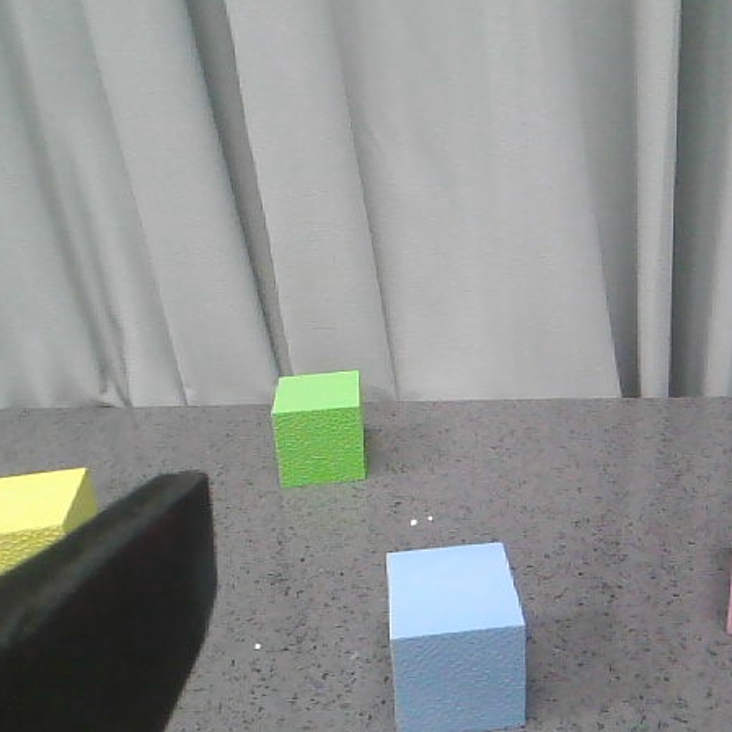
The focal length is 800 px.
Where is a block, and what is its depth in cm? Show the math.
Location: (458, 621)
Opposite edges: (390, 645), (523, 636)
Span in the image = √((523 − 390)² + (645 − 636)²) = 133 px
True span ≈ 5.9 cm
Depth = focal length × true span / span in the image = 800 × 5.9 / 133 = 35.5 cm
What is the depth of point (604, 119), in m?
0.64
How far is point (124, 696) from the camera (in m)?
0.08
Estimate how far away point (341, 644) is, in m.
0.43
